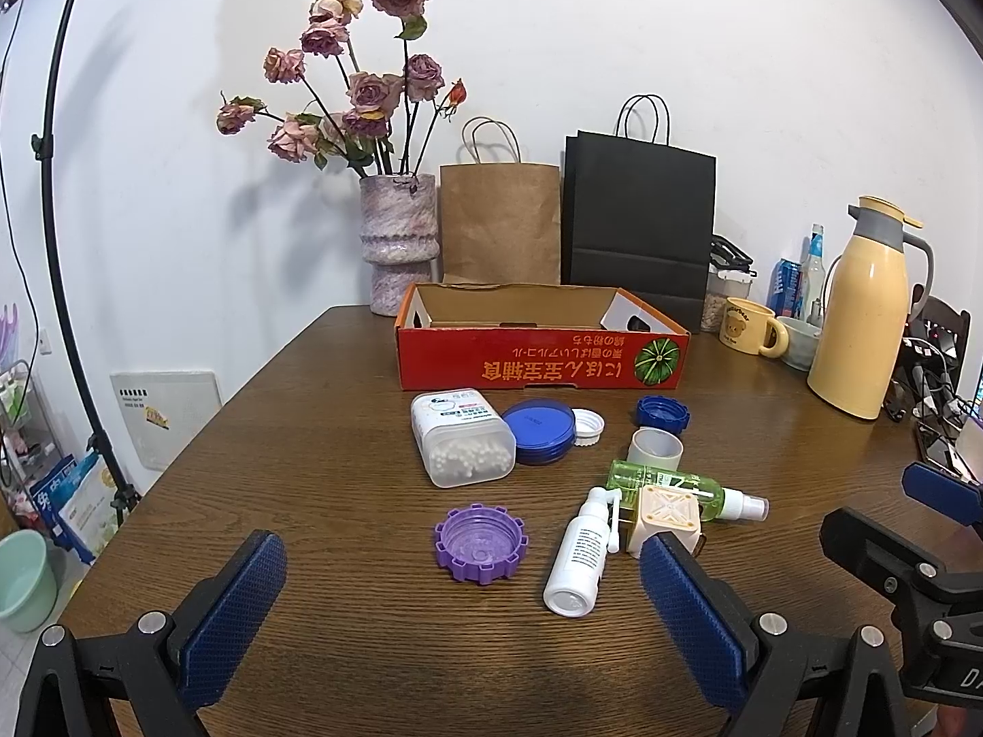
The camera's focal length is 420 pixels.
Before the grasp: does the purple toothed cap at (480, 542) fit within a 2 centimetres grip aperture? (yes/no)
no
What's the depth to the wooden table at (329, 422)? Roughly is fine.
I'd estimate 38 centimetres.
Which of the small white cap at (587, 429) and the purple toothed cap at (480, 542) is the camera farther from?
The more distant is the small white cap.
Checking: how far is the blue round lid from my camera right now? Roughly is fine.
Looks like 33 centimetres.
